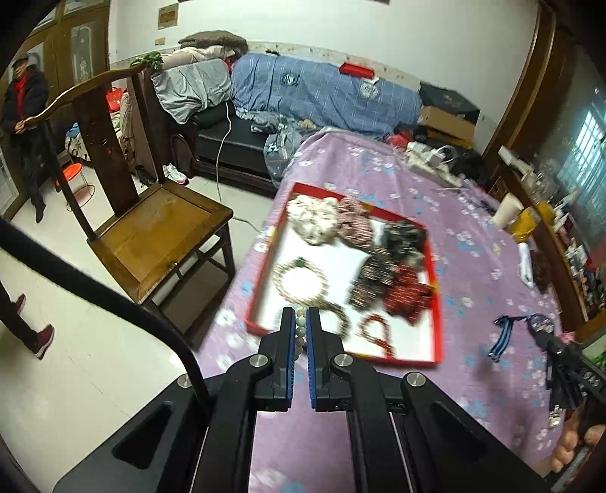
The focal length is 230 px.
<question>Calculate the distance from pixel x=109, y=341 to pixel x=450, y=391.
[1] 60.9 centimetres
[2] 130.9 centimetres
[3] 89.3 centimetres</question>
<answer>[2]</answer>
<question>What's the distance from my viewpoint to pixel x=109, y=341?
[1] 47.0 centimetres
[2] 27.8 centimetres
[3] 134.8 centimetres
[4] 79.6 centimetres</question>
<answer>[4]</answer>
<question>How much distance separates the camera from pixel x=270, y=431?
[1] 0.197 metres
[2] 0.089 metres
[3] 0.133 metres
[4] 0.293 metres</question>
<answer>[1]</answer>
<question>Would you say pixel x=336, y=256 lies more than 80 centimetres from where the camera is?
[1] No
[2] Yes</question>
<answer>[1]</answer>
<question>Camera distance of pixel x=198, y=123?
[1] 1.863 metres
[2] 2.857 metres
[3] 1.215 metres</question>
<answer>[3]</answer>
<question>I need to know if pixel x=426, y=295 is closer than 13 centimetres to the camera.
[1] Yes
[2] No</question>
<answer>[2]</answer>
